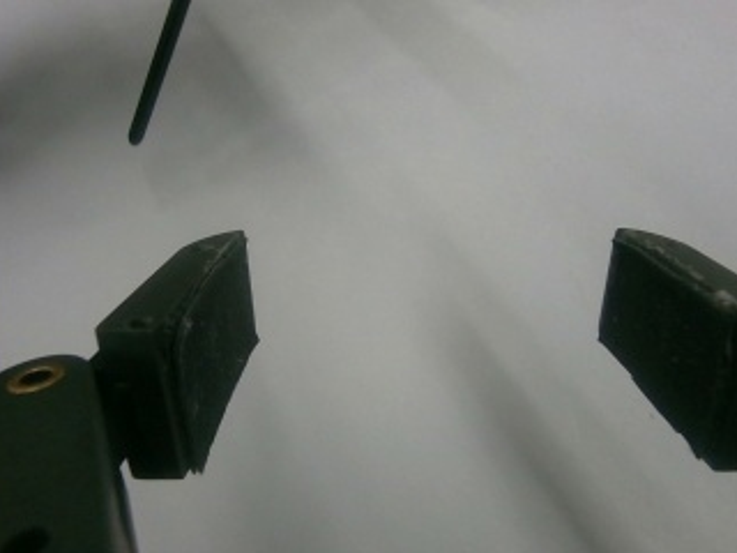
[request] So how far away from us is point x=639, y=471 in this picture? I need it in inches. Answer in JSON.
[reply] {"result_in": 5.3}
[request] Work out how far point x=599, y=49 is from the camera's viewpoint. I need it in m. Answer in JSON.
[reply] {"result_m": 0.213}
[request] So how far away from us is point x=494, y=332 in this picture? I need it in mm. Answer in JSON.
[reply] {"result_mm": 164}
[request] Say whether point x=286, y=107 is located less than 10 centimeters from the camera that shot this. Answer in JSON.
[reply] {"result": false}
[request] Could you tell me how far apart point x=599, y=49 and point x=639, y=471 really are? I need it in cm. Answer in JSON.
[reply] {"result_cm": 17.5}
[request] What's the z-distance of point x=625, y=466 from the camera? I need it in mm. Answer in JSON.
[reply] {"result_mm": 136}
